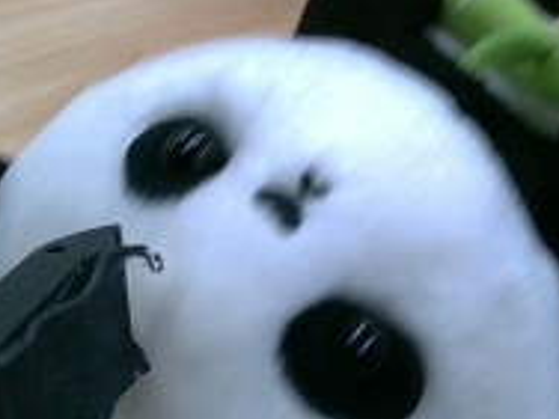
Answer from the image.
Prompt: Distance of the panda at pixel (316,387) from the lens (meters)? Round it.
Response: 0.12

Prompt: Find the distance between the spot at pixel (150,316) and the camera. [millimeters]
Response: 127

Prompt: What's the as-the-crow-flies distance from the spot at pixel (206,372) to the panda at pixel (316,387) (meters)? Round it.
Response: 0.02

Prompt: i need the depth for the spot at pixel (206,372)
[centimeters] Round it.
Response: 12

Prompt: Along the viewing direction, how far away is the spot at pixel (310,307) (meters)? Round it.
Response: 0.13

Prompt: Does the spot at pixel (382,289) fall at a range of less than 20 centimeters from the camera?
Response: Yes

